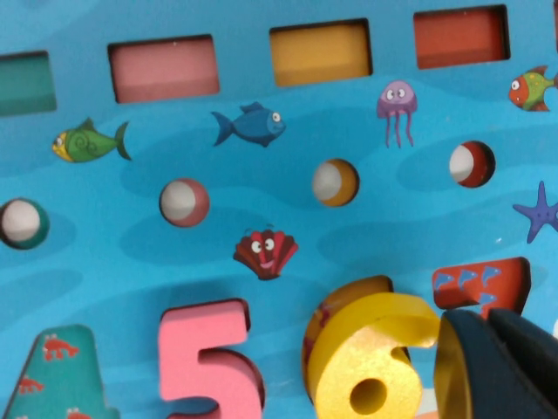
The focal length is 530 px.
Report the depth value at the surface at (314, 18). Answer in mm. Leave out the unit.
140

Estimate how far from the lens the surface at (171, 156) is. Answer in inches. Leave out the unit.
5

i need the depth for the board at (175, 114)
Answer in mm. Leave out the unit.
137

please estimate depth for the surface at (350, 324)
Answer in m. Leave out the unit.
0.14

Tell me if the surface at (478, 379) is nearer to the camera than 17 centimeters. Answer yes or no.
yes

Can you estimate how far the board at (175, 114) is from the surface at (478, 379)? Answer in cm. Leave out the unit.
9

